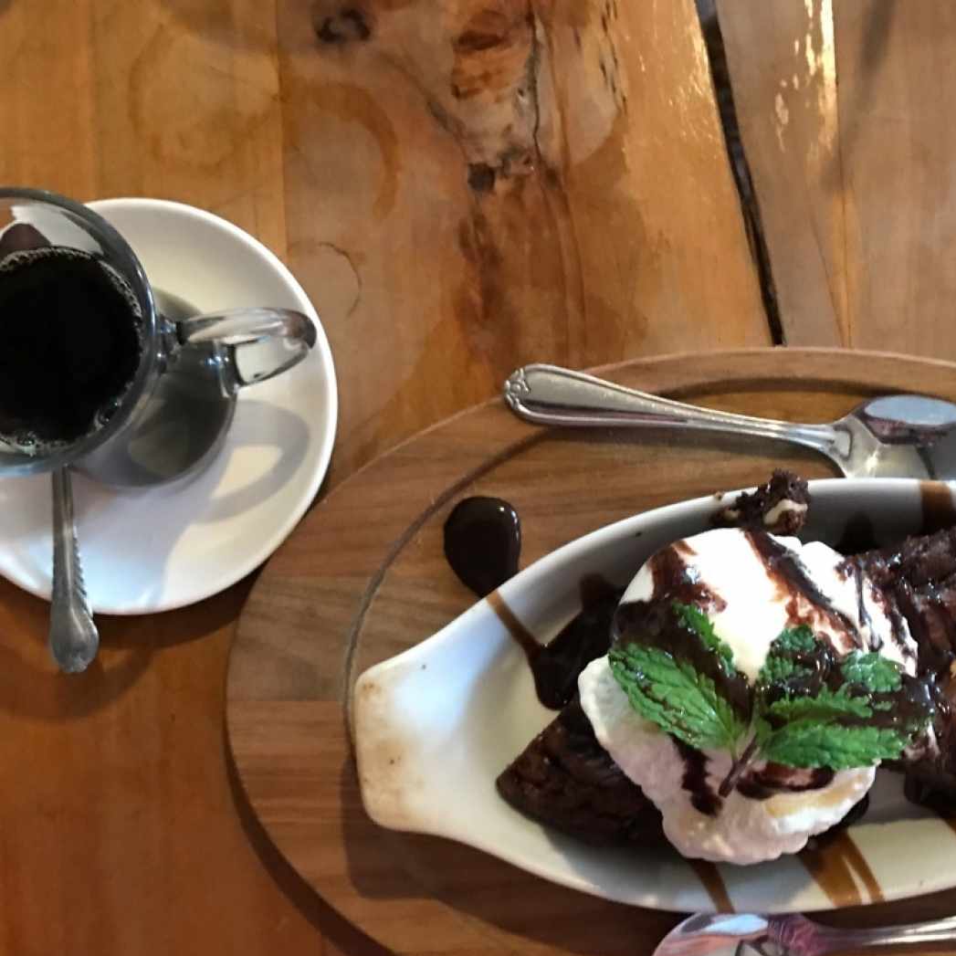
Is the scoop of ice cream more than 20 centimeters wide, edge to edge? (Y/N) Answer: N.
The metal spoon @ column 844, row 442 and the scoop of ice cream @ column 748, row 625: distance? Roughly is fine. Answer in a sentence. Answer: The estimated distance from the scoop of ice cream @ column 748, row 625 to the metal spoon @ column 844, row 442 is 8 centimeters.
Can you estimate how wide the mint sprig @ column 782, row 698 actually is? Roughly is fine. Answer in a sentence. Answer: The physical width of the mint sprig @ column 782, row 698 comes out to 4 centimeters.
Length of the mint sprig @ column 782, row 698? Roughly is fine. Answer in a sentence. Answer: At full length, the mint sprig @ column 782, row 698 measures close to 8 centimeters.
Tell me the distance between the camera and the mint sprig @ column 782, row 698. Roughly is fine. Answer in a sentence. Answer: The mint sprig @ column 782, row 698 is at a depth of 42 centimeters.
